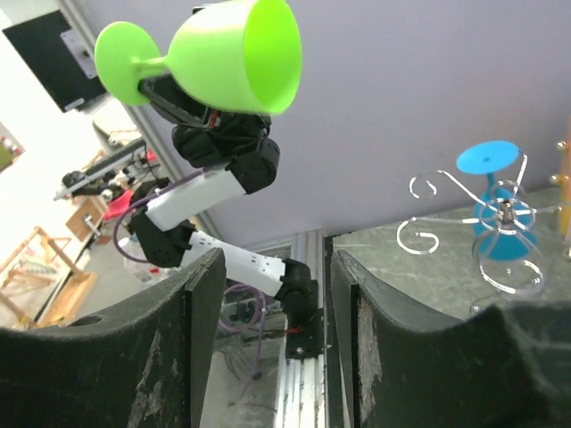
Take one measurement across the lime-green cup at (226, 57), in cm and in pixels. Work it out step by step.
True span ≈ 18.7 cm
Endpoints: (95, 57), (302, 57)
Span in the image = 302 − 95 = 207 px
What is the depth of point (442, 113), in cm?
78.4
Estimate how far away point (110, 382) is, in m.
0.056
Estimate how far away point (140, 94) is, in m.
0.345
